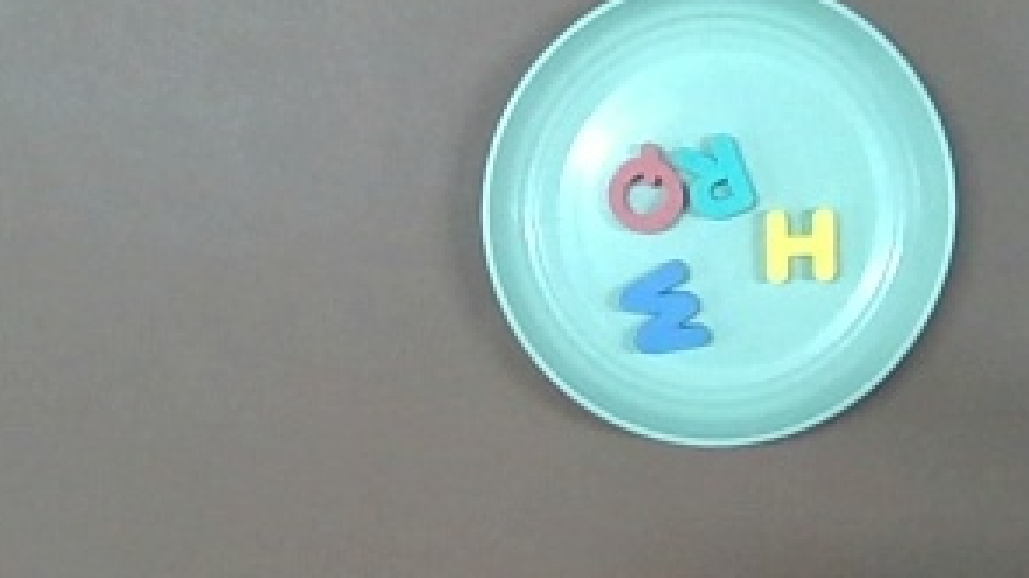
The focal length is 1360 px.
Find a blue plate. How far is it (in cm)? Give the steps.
Position in the image: (719, 187)
Opposite edges: (484, 210), (953, 210)
Span in the image = 953 - 484 = 469 px
True span ≈ 19.9 cm
Distance from the camera = focal length × true span / span in the image = 1360 × 19.9 / 469 = 57.7 cm
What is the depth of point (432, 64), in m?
0.602
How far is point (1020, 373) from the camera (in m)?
0.601
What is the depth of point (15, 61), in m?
0.615
